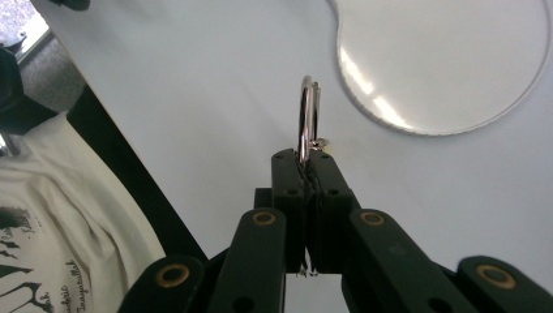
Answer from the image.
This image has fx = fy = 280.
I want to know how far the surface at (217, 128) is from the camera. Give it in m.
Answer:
0.295 m
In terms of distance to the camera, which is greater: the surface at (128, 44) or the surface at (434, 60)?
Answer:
the surface at (128, 44)
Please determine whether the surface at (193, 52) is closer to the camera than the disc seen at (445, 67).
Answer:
no
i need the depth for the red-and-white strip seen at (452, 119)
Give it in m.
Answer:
no red-and-white strip in view
